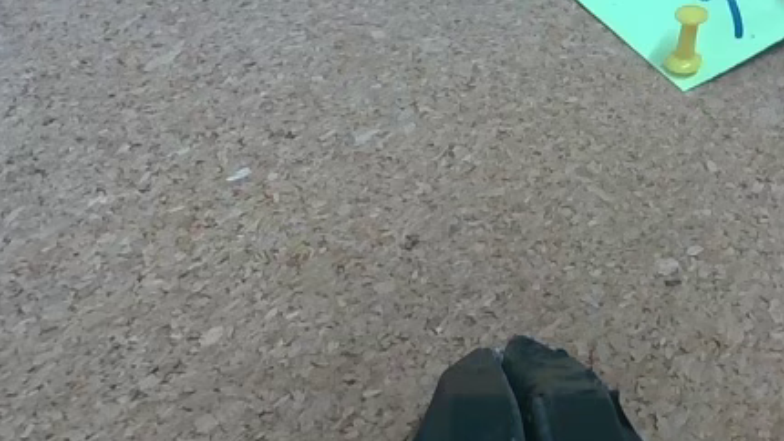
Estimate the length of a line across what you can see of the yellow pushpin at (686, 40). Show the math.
True size ≈ 1.4 cm
Edges: (679, 73), (695, 5)
Size in pixels = sqrt((695 - 679)^2 + (73 - 5)^2) = 70 px
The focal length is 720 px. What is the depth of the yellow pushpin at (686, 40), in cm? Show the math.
Distance from the camera = focal length * true size / size in pixels = 720 * 1.4 / 70 = 14.4 cm
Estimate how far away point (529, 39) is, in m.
0.16
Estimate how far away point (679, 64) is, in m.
0.16
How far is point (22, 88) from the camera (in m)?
0.14
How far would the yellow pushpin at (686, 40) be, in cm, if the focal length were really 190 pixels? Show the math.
Distance from the camera = focal length * true size / size in pixels = 190 * 1.4 / 70 = 3.8 cm
